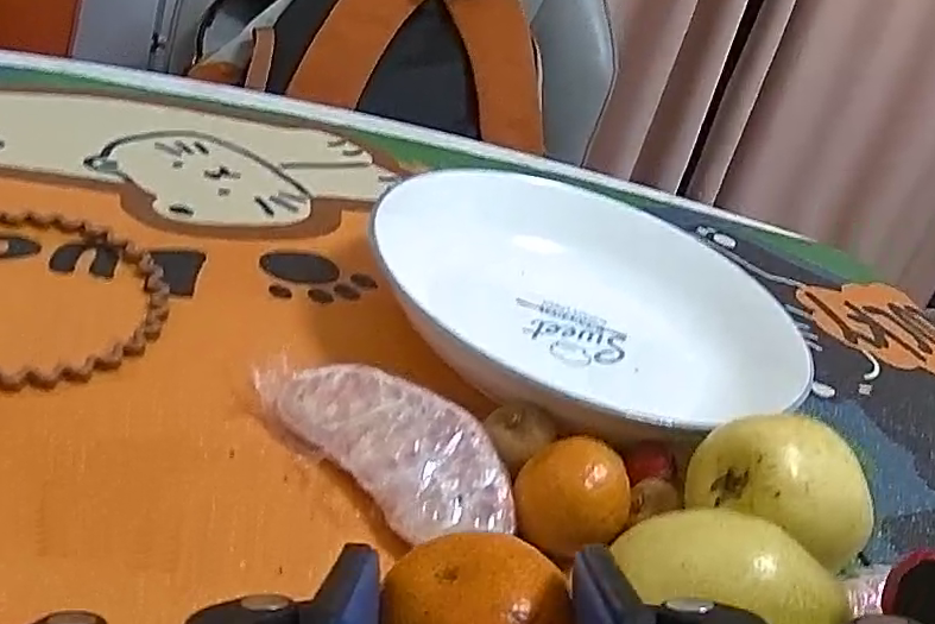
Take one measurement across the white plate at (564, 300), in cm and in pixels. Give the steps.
Actual size ≈ 19.4 cm
Edge pixels: (369, 231), (805, 392)
Size in pixels = √((805 − 369)² + (392 − 231)²) = 465 px
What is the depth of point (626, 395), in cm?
37.4
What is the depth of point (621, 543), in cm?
23.8
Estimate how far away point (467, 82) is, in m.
0.82
